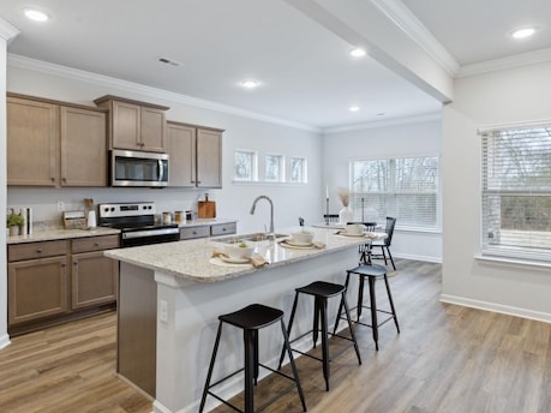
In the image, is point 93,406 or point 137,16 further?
point 137,16

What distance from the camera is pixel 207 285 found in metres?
2.19

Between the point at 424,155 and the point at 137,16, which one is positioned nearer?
the point at 137,16

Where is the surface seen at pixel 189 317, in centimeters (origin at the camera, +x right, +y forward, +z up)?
(-50, 209, -64)

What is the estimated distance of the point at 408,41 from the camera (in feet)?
10.3

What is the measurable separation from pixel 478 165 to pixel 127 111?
4038 millimetres

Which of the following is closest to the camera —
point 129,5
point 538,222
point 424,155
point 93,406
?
point 93,406

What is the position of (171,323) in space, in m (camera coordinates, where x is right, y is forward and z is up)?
(-0.59, 2.03, -0.65)

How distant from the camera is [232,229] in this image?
213 inches

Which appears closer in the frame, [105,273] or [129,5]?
[129,5]

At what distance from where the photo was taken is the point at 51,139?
3553 millimetres

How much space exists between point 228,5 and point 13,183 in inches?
101

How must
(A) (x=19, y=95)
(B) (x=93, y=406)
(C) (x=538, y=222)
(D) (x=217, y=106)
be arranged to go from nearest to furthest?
(B) (x=93, y=406)
(A) (x=19, y=95)
(C) (x=538, y=222)
(D) (x=217, y=106)

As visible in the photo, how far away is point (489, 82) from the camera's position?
4089 mm

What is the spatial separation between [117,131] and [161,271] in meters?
2.65

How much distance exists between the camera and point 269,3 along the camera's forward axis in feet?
8.64

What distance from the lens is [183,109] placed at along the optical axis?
5.30m

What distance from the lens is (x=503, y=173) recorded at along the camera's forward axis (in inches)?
160

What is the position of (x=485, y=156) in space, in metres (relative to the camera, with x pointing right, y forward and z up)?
(2.29, 4.15, 0.55)

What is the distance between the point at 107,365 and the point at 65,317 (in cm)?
115

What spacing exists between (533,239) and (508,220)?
29 centimetres

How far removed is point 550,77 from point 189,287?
4.04m

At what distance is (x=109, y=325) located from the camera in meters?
3.50
